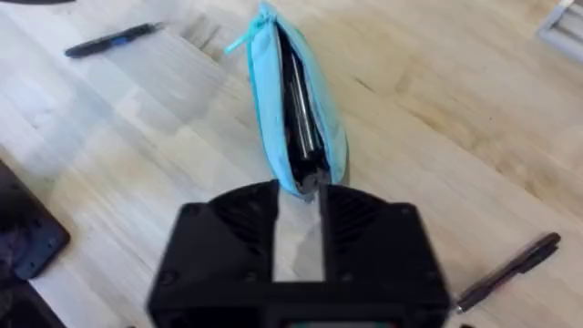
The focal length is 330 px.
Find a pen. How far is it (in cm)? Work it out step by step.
Pixel: (541, 250)
Opposite edges: (456, 309), (559, 237)
Span in pixels = sqrt((559 - 456)^2 + (309 - 237)^2) = 126 px
Real span ≈ 13.2 cm
Distance = focal length * real span / span in pixels = 330 * 13.2 / 126 = 34.6 cm
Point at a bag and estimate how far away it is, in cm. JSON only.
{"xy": [301, 126], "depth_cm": 37.7}
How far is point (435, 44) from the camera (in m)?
0.43
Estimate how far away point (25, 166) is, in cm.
44.2
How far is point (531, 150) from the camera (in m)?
0.38
